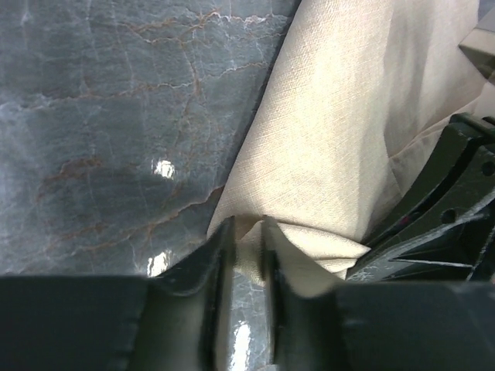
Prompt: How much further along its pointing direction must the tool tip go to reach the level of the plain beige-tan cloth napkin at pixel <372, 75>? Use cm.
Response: I'd say 9.7 cm.

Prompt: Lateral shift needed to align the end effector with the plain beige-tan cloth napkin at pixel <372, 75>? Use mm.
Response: For the plain beige-tan cloth napkin at pixel <372, 75>: 79 mm to the right.

